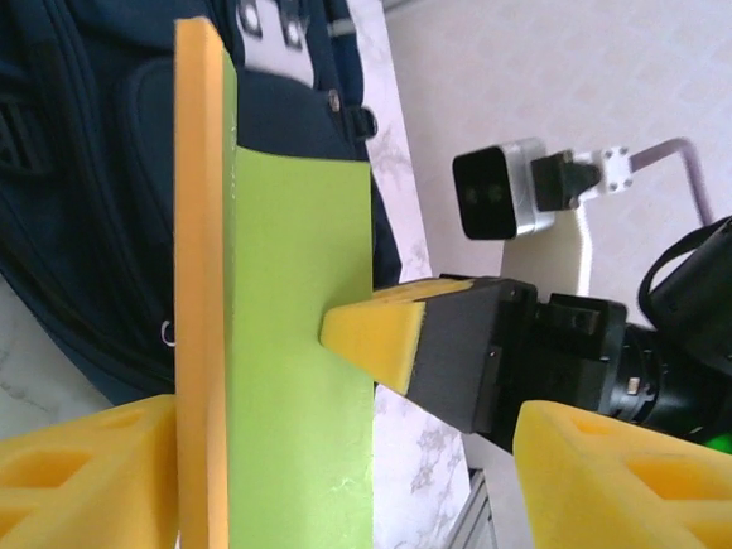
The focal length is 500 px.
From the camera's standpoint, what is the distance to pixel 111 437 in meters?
0.072

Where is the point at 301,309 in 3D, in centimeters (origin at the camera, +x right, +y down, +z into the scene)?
(-2.0, 1.1, 15.4)

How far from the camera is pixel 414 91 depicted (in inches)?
29.68

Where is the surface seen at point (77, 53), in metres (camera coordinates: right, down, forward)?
(-0.120, -0.092, 0.199)

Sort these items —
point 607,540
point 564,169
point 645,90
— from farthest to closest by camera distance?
point 645,90, point 564,169, point 607,540

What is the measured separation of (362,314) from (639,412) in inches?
4.89

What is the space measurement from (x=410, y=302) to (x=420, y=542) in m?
0.493

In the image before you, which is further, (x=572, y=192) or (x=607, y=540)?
(x=572, y=192)

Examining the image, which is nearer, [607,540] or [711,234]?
[607,540]

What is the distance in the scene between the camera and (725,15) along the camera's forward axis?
581 mm

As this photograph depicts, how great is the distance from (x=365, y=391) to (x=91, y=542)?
118 mm

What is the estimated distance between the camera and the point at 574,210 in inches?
7.31

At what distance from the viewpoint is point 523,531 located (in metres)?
0.785

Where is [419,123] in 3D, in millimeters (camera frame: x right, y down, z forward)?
(83, -234, 767)

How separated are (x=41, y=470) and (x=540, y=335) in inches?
5.79

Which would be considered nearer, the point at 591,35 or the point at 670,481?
the point at 670,481

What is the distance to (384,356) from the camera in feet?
0.495

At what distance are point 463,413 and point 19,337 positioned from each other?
0.651 ft

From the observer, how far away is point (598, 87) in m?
0.655

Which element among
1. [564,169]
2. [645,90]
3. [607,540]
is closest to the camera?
[607,540]

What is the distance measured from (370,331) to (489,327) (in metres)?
0.043

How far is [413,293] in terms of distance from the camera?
169 millimetres

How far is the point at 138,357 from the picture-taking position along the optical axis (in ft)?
0.698
